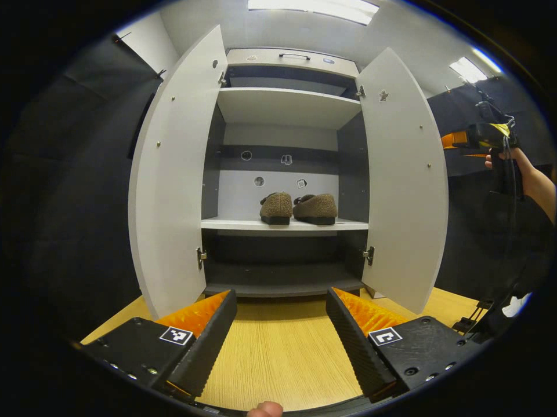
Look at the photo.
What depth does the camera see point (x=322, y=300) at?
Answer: approximately 0.621 metres
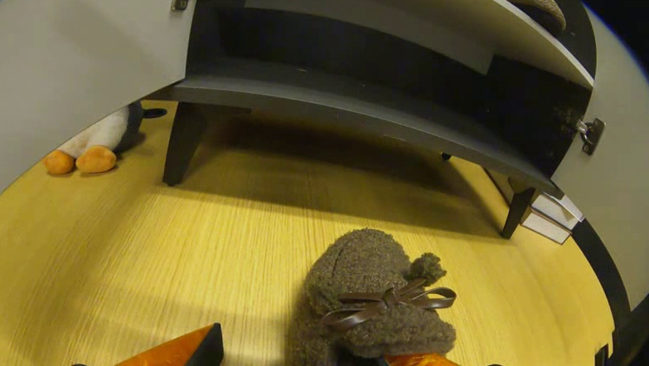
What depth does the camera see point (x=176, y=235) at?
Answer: approximately 0.195 metres
